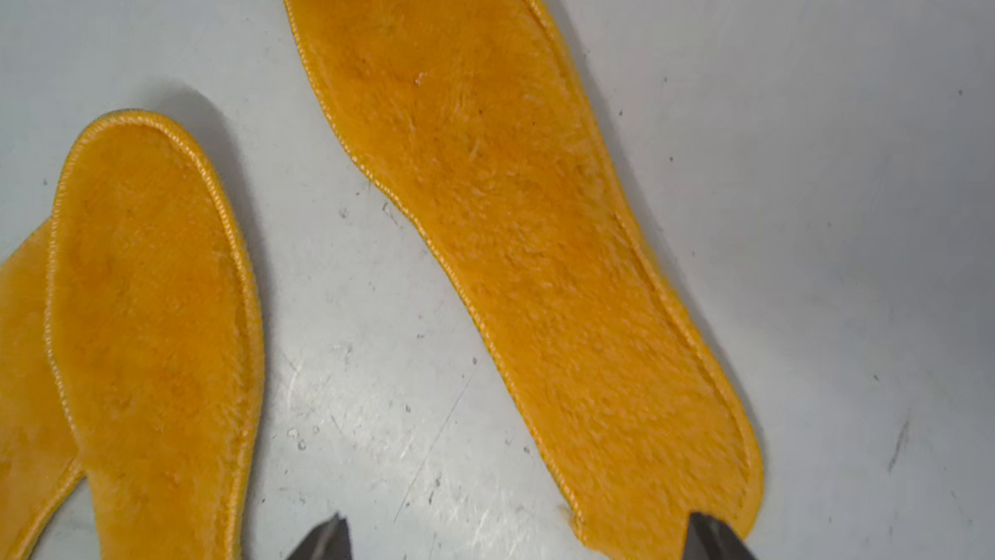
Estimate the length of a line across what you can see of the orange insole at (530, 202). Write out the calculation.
Physical size ≈ 6.2 cm
Endpoints: (436, 256), (608, 158)
Apparent size = √((608 - 436)² + (256 - 158)²) = 198 px
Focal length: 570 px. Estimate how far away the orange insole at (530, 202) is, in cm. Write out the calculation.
Depth = focal length × physical size / apparent size = 570 × 6.2 / 198 = 17.8 cm
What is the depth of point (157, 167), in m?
0.20
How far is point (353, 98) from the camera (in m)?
0.19
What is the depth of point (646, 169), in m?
0.17
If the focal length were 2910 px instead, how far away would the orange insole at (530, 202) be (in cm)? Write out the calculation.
Depth = focal length × physical size / apparent size = 2910 × 6.2 / 198 = 91.1 cm
